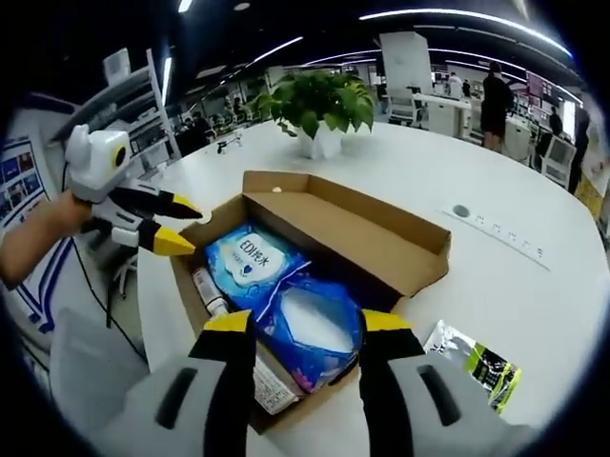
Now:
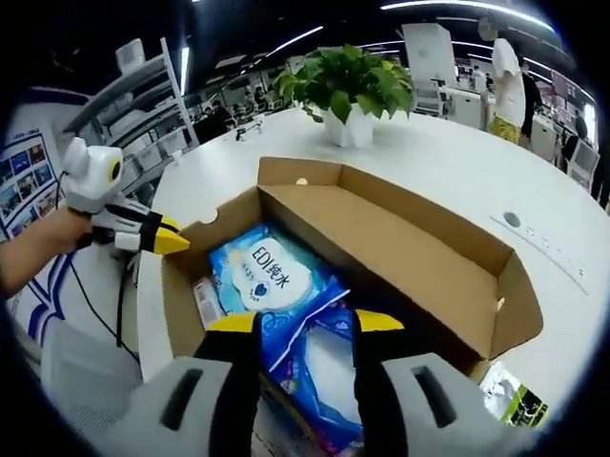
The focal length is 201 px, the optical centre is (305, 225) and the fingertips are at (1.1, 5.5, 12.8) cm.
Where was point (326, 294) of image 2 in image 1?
[294, 265]
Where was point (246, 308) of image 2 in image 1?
[237, 284]
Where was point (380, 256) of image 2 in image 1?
[341, 242]
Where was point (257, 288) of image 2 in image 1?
[245, 268]
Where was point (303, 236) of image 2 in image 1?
[279, 230]
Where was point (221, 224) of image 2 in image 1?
[214, 225]
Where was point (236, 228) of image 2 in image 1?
[226, 227]
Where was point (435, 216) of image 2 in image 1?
[385, 212]
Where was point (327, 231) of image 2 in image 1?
[298, 225]
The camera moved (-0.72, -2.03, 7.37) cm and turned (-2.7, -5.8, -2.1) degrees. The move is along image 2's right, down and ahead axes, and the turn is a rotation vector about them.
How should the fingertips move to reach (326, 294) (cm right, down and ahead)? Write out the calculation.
In image 1: (294, 265)
Lens distortion: small
Without the rotation = (294, 265) rotated by (2.7, 5.8, 2.1) degrees = (313, 255)
Disparity in y = 255 - 294 = -39 px
Pixels from centre = 255 - 225 = 30 px
Depth = (focal length * move down - pixels from centre * move ahead) / disparity = (201 * (-2.03) - 30 * 7.37) / (-39) = (-408.03 - 221.1) / (-39) = -629.13 / (-39) = 16.1 cm
Right of the camera: about 1.7 cm
Down from the camera: about 5.8 cm
From the fingertips = (right, down, depth) - fingertips = (1.7, 5.8, 16.1) - (1.1, 5.5, 12.8) = (0.6, 0.3, 3.3) cm
Between the fingers? no
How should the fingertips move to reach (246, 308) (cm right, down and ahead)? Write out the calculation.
In image 1: (237, 284)
Lens distortion: too large to triangulate
Estimated depth: about 18.4 cm
Right of the camera: about -6.0 cm
Down from the camera: about 8.5 cm
From the fingertips = (right, down, depth) - fingertips = (-6.0, 8.5, 18.4) - (1.1, 5.5, 12.8) = (-7.1, 3.0, 5.6) cm
Between the fingers? no
